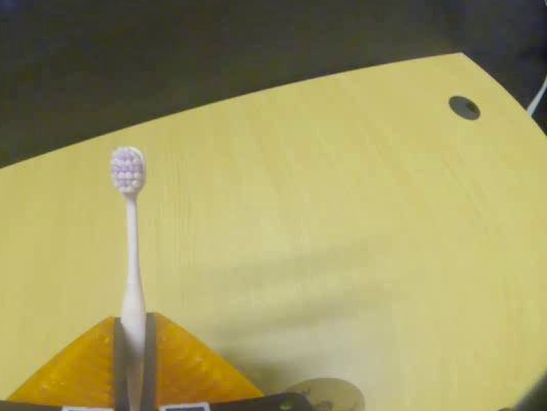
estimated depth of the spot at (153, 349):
0.107 meters
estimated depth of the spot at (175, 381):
0.089 meters
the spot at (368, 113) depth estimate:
0.455 meters
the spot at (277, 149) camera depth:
0.433 meters
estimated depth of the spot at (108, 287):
0.324 meters
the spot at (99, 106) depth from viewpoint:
0.429 meters
